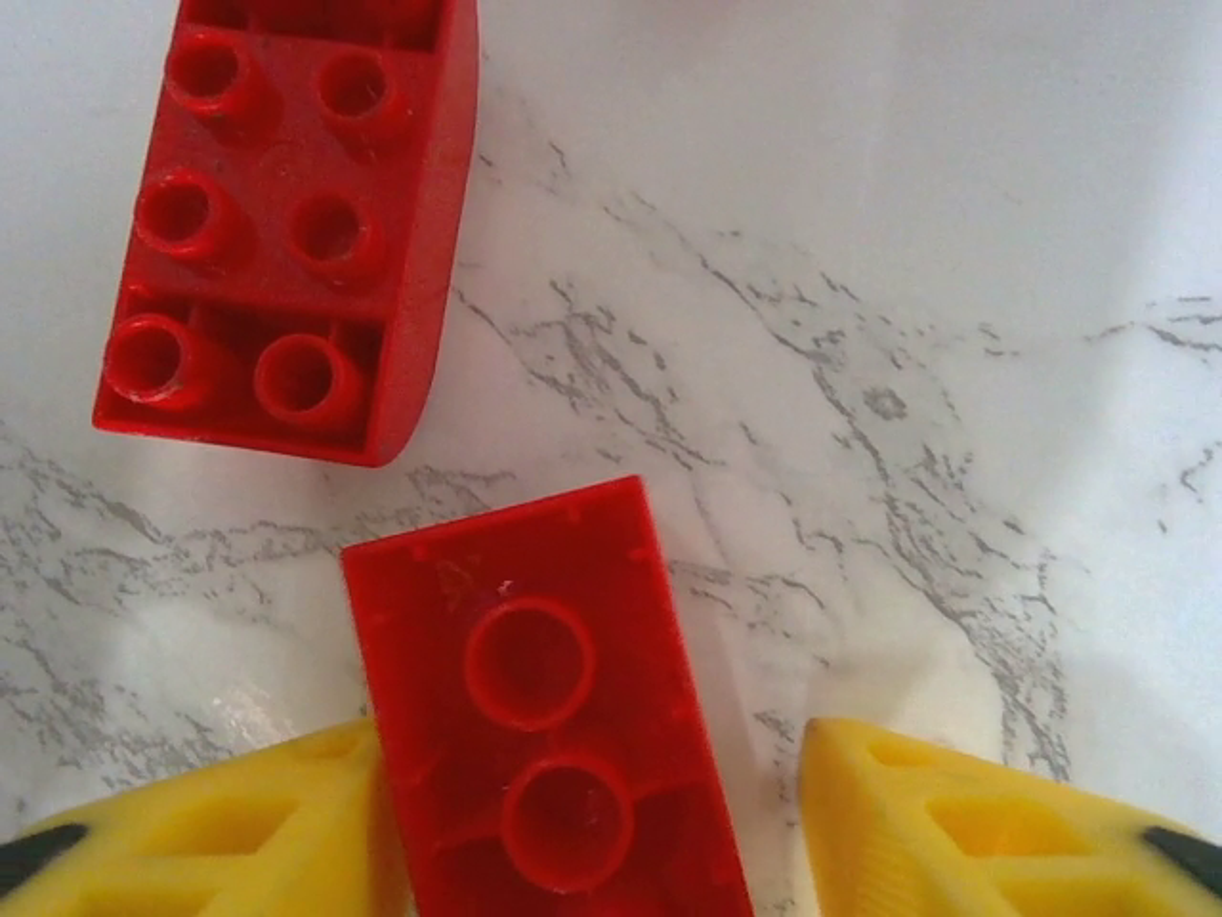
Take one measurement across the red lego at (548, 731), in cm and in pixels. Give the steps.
Real size ≈ 3.0 cm
Edge pixels: (390, 771), (694, 695)
Size in the image = √((694 - 390)² + (771 - 695)²) = 313 px
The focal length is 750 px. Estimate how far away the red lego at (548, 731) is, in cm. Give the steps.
Depth = focal length · real size / size in the image = 750 · 3.0 / 313 = 7.2 cm
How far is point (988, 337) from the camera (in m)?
0.101
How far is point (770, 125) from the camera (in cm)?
10.4
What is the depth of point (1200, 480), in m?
0.098
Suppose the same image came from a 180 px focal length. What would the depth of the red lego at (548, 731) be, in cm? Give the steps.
Depth = focal length · real size / size in the image = 180 · 3.0 / 313 = 1.7 cm
